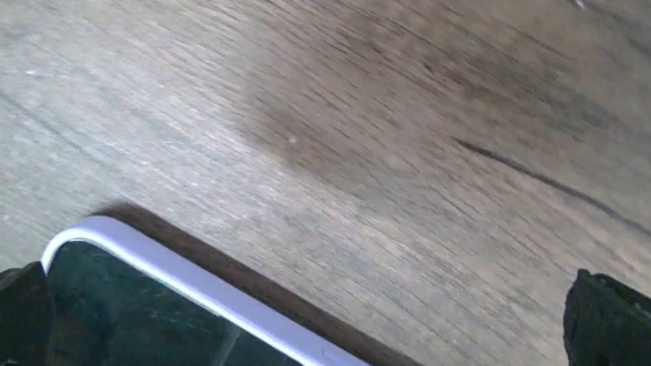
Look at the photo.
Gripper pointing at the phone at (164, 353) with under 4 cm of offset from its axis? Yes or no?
No
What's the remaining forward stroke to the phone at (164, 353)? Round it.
Around 3 cm
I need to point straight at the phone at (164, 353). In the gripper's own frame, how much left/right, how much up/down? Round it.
4 cm to the left; 5 cm down
